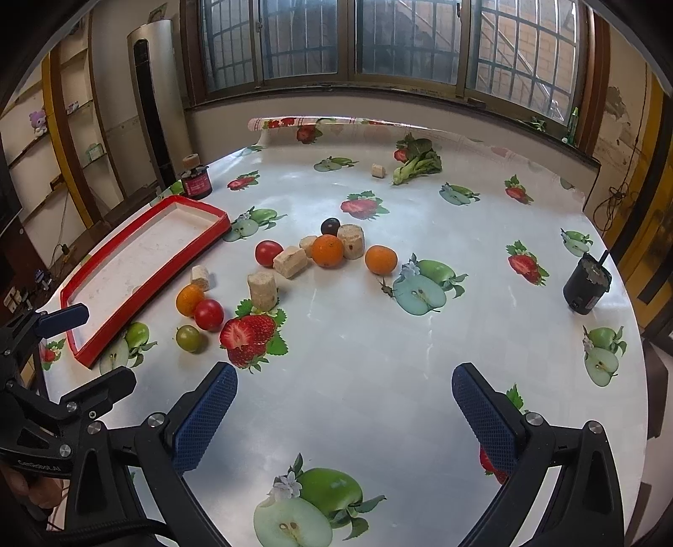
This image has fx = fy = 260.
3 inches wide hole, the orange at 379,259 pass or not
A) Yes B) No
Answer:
A
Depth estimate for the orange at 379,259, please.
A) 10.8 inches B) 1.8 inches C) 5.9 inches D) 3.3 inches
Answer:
A
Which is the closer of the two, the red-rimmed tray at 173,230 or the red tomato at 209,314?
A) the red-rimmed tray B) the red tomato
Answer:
B
